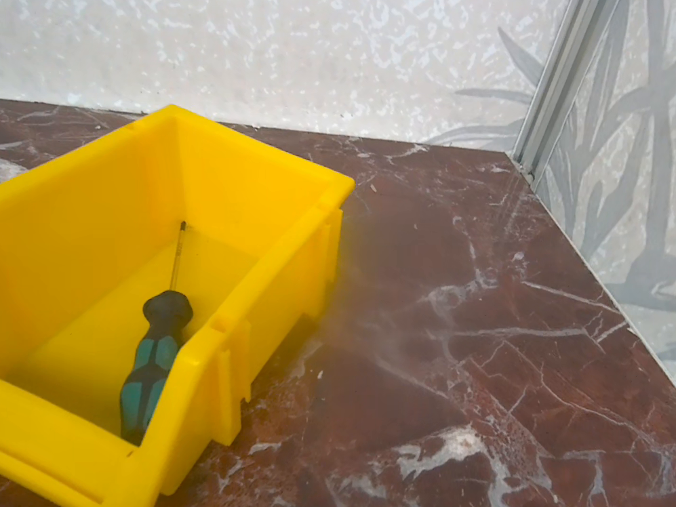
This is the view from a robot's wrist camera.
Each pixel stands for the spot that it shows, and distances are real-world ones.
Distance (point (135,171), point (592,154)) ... 0.43 m
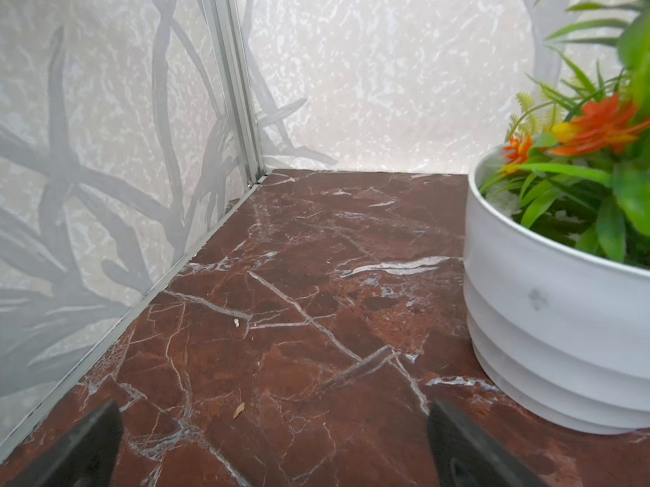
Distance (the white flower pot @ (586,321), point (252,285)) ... 0.23 m
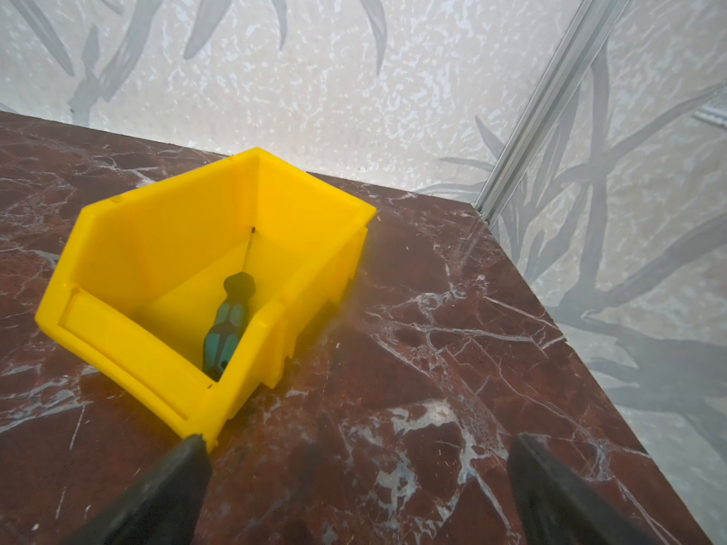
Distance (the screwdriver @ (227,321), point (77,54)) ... 0.40 m
